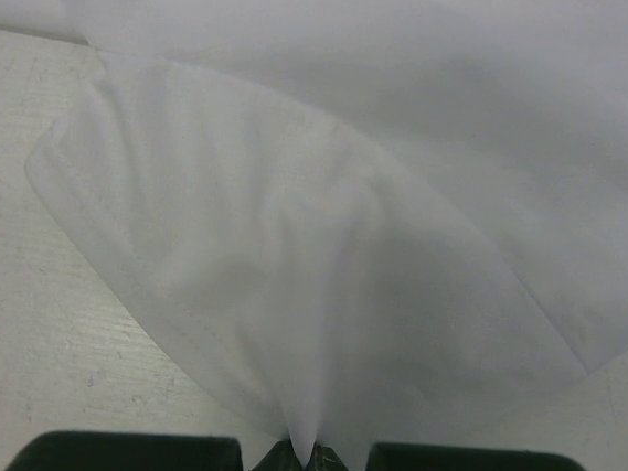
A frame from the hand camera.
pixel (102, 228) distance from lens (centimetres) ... 12.9
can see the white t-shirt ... true
